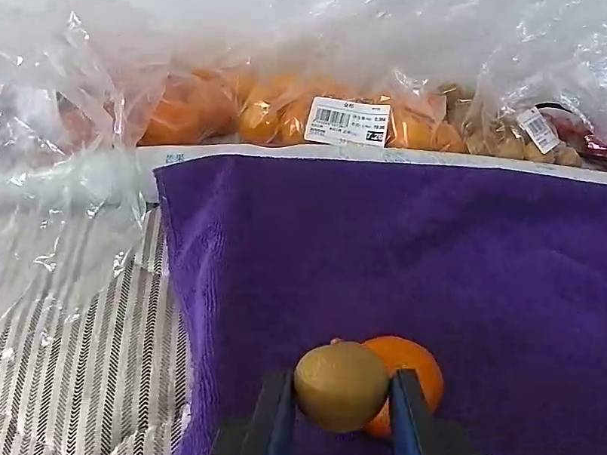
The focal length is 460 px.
**Question:** Teleop here, how wide is the yellow-green fruit at (341, 382) so I can set the jaws?
**Answer:** 2.3 cm.

**Question:** Distance of the purple towel at (555, 298) relative to the yellow-green fruit at (341, 382)?
**Answer:** 18.0 cm.

